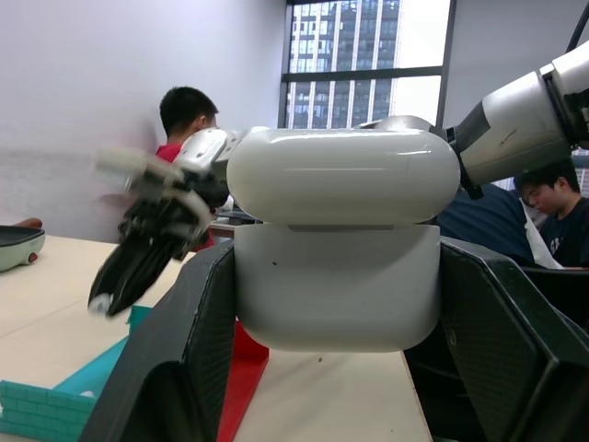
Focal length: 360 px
**Question:** which is deeper the spot at (431, 300) or the spot at (522, 247)
**Answer:** The spot at (522, 247).

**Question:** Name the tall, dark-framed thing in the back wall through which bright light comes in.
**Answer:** A window

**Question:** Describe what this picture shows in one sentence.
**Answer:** A view past a gripper's dark jaws shows white robot arm parts above a pale table with teal and red items, with two people and a tall window in the background.

**Question:** Is it the case that the spot at (315, 290) is closer to the camera than the spot at (118, 250)? Answer yes or no.
**Answer:** Yes.

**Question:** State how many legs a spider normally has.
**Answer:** A spider normally has eight legs.

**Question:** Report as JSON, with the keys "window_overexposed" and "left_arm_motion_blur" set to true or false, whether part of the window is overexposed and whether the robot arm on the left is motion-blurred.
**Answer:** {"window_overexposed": true, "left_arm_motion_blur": true}

**Question:** Say which is more distant from the camera: the spot at (405, 242) or the tray at (55, 405).
**Answer:** The tray at (55, 405).

**Question:** i need the depth for the spot at (156, 267)
**Answer:** 287 millimetres.

